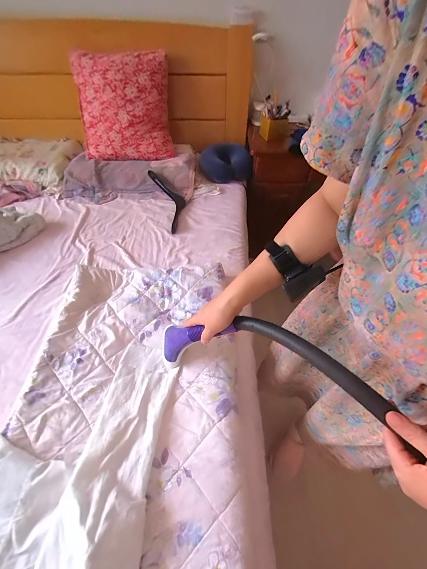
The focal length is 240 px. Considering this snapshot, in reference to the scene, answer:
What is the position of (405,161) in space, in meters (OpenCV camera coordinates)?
(0.151, -0.097, 0.193)

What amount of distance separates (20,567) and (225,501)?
0.35 metres

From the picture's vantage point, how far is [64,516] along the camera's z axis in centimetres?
42.2

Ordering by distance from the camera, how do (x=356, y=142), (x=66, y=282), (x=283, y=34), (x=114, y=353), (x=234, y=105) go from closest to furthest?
(x=356, y=142), (x=114, y=353), (x=66, y=282), (x=283, y=34), (x=234, y=105)

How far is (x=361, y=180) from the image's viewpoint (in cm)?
23.3

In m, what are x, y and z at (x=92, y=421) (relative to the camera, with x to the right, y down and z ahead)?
(-0.276, 0.312, 0.557)

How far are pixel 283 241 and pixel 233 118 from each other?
1245 mm

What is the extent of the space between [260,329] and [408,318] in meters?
0.23

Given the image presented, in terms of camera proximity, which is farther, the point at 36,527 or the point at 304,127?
the point at 304,127

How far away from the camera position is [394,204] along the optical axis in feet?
0.70

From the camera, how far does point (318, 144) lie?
0.833 feet

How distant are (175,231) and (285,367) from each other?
28.04 inches

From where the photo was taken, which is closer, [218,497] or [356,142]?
[356,142]

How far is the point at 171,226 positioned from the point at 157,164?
0.44 metres

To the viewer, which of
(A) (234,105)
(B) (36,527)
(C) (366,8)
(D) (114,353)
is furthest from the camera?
(A) (234,105)

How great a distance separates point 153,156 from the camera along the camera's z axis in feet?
4.33

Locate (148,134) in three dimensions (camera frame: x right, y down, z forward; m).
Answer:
(-0.339, -0.780, 1.269)

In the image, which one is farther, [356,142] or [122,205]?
[122,205]

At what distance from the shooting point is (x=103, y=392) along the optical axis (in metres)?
0.59

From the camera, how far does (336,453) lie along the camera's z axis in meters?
0.61

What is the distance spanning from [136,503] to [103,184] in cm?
133.0

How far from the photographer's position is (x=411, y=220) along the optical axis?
0.21 metres

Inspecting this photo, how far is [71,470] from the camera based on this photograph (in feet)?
1.57
